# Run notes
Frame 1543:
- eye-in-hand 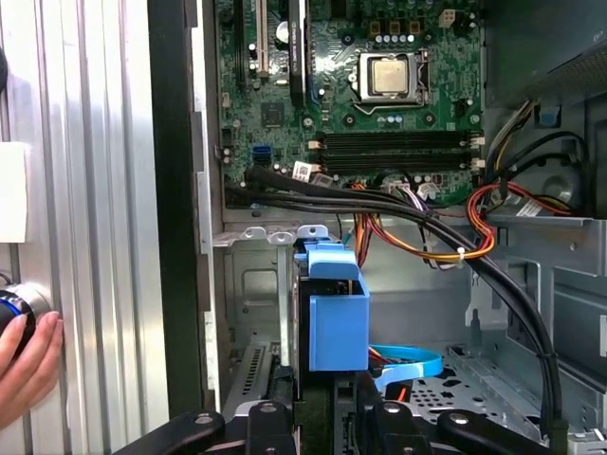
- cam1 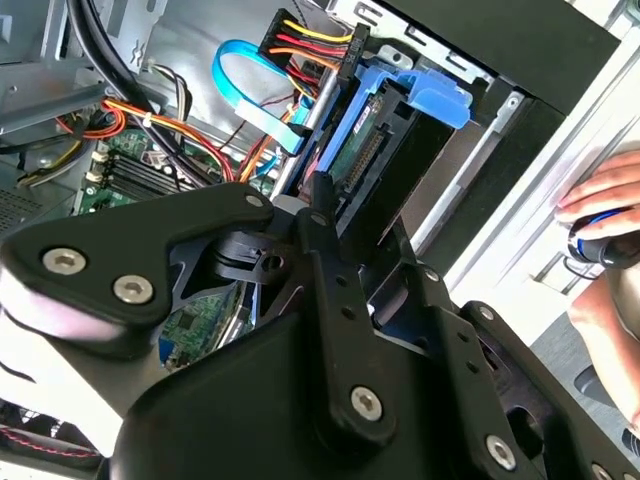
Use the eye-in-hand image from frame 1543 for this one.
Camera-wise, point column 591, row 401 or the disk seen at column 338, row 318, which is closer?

disk seen at column 338, row 318

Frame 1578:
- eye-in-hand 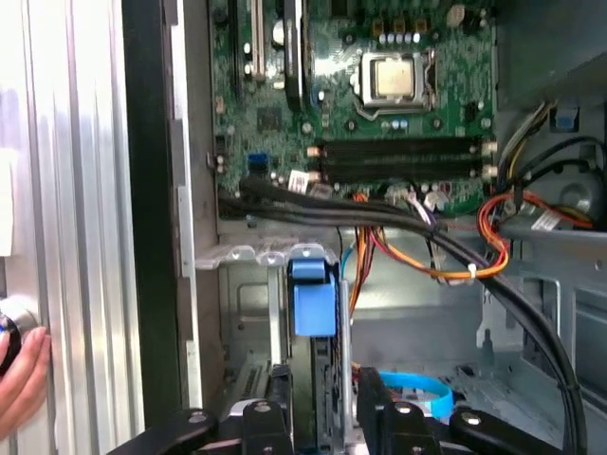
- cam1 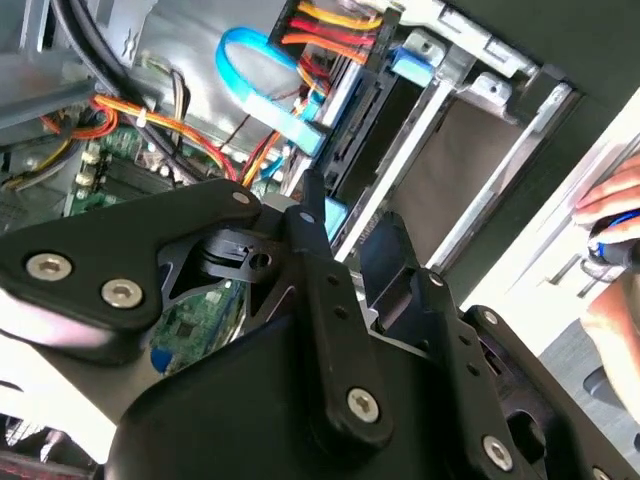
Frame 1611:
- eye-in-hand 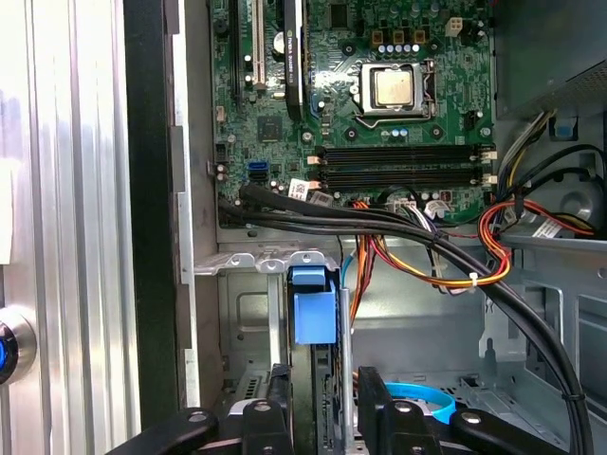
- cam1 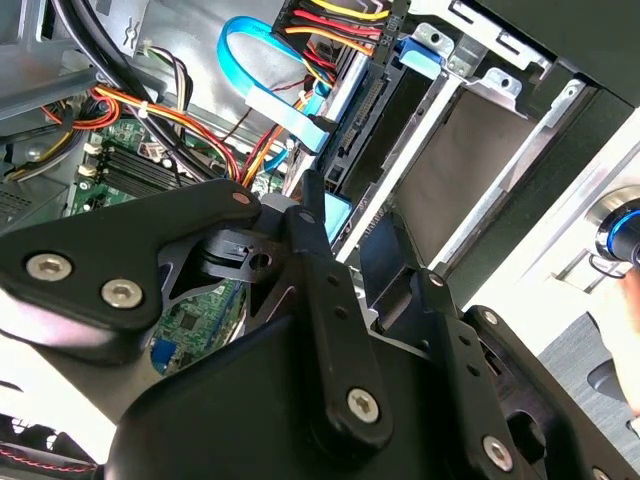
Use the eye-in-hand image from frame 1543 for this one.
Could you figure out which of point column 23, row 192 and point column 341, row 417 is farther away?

point column 23, row 192

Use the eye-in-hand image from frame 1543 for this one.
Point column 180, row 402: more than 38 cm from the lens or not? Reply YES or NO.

NO.

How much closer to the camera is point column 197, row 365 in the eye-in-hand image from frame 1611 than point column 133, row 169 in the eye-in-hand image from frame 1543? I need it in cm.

18.2

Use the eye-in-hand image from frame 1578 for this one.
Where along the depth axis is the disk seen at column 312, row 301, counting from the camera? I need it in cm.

19.3

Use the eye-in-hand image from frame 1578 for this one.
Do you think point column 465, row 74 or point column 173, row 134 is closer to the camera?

point column 173, row 134

